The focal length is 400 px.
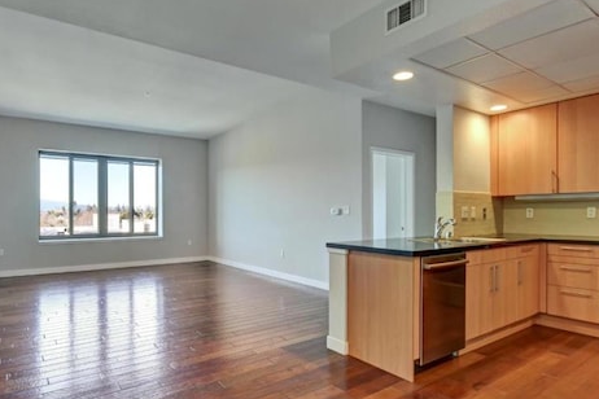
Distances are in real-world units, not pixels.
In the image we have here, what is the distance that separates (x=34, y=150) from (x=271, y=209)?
4.41 m

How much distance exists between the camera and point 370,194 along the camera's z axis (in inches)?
214

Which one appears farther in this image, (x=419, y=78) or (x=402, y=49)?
(x=419, y=78)

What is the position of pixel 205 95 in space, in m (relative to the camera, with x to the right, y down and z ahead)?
(-1.36, -1.49, 5.67)

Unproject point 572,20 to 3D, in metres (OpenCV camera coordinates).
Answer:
(1.58, -1.04, 2.43)

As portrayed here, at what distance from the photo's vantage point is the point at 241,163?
25.4 ft

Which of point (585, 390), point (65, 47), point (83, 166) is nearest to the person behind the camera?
point (585, 390)

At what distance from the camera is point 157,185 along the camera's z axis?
843 cm

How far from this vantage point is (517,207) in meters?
4.76

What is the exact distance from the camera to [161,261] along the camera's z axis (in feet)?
27.1

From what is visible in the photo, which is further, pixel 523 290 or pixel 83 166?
pixel 83 166

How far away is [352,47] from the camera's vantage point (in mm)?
2928

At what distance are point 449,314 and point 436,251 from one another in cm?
52

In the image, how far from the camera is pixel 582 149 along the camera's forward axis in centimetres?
401

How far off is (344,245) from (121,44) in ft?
9.65

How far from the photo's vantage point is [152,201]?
8.40 m

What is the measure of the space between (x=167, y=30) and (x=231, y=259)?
5.67 metres

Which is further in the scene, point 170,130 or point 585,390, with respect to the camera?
point 170,130

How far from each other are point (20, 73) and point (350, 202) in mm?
4417

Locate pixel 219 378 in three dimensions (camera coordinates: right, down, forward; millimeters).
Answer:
(-545, 1224, 2645)

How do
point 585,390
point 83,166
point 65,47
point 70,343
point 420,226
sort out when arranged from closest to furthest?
point 585,390, point 70,343, point 65,47, point 420,226, point 83,166

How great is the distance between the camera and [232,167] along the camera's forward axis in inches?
317

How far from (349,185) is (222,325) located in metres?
2.62
